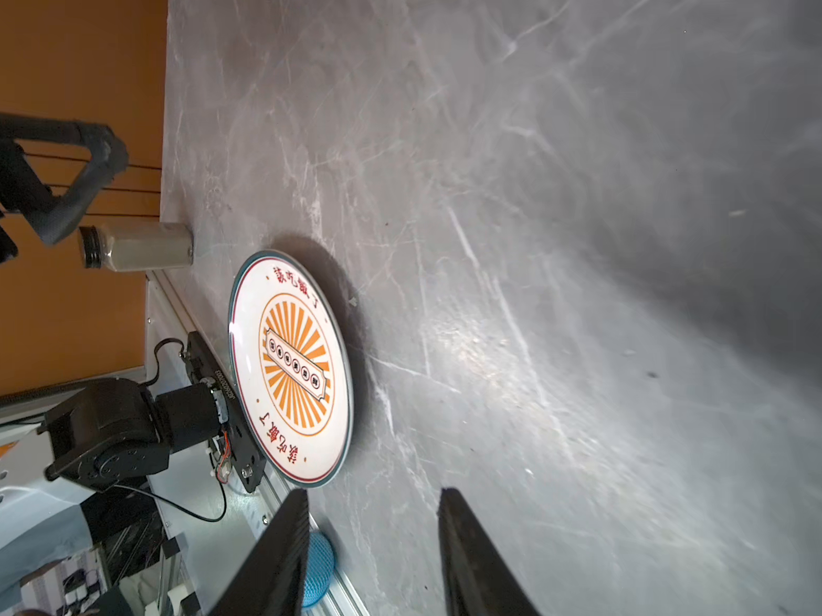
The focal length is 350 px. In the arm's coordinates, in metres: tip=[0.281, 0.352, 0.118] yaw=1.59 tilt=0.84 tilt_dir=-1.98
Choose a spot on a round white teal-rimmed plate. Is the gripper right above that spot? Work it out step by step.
Round white teal-rimmed plate: at (287, 346)
Spot straight below the gripper: (522, 394)
Error right in the picture ≈ -0.190 m
Error up in the picture ≈ -0.012 m, ignoring height (the point only appears above the landing spot because of the viewpoint)
Picture right, in the arm's axes = (cos(yaw), sin(yaw)) = (cos(1.59), sin(1.59)) = (-0.019, 1.000)
Picture up, in the arm's axes = (-sin(yaw), cos(yaw)) = (-1.000, -0.019)
Move = error right × picture right + error up × picture up = -0.190 × (-0.019, 1.000) + (-0.012) × (-1.000, -0.019) = (0.016, -0.190) m
Goal = tip + move = (0.281, 0.352) + (0.016, -0.190) = (0.297, 0.162) m
Length of the move = √(0.016² + (-0.190)²) = 0.191 m
Lined up (within 0.02 m)? 0.191 ≥ 0.02, so no
